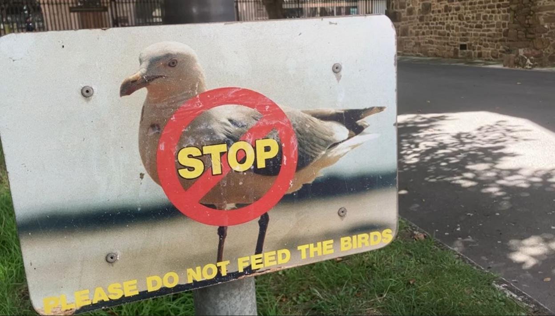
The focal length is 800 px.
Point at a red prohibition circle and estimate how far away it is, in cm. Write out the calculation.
Pixel: (210, 179)
Endpoints: (171, 201), (281, 109)
Span in the image = √((281 − 171)² + (201 − 109)²) = 143 px
Actual span ≈ 21.3 cm
Depth = focal length × actual span ÷ span in the image = 800 × 21.3 ÷ 143 = 119.2 cm
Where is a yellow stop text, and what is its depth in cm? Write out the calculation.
Pixel: (232, 159)
Endpoints: (179, 163), (278, 149)
Span in the image = √((278 − 179)² + (163 − 149)²) = 100 px
Actual span ≈ 14.8 cm
Depth = focal length × actual span ÷ span in the image = 800 × 14.8 ÷ 100 = 118.4 cm
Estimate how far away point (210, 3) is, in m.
1.24
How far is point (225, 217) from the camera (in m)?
1.21
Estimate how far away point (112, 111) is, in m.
1.13
